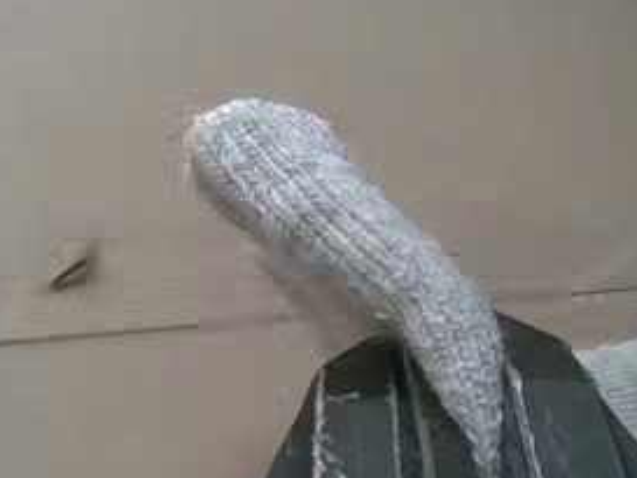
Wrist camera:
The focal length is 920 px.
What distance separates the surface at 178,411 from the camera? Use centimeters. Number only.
14.4

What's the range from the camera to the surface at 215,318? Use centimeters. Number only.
15.9

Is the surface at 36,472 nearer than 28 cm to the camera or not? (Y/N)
Y

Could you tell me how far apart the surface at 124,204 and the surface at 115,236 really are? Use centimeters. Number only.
0.8

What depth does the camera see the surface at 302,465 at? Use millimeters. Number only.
68

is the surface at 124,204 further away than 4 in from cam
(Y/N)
Y

